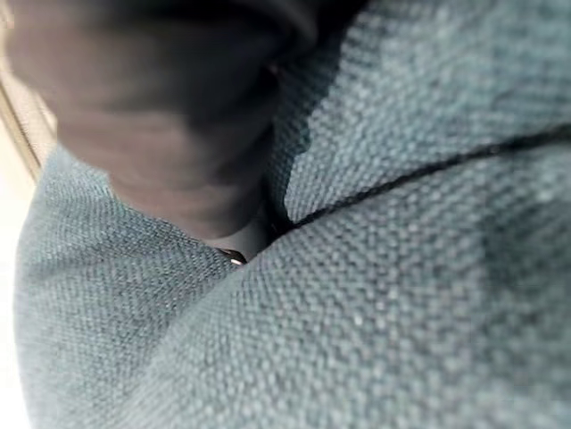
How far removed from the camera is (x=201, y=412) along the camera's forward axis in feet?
0.250

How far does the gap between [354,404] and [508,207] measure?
44 millimetres

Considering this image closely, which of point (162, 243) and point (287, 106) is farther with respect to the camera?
point (162, 243)

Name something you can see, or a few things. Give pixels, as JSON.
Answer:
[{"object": "teal weave", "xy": [401, 295]}]

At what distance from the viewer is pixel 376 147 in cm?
6.2

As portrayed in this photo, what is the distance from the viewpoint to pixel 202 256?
9.4 cm

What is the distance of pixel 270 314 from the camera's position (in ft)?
0.228

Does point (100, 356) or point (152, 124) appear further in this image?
point (100, 356)

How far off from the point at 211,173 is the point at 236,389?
5.4 cm

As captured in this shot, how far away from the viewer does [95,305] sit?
9.2 centimetres

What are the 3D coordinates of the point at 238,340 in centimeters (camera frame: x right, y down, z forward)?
(-0.9, 2.9, 7.3)

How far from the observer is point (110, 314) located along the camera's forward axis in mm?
89

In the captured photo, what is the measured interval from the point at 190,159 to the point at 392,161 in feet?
0.143

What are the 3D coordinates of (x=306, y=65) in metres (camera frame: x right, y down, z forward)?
(0.008, -0.037, 0.064)

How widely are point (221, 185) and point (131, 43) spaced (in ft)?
0.102

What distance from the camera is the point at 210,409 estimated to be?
75mm

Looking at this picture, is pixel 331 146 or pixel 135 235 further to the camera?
pixel 135 235

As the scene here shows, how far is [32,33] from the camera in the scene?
0.043 m
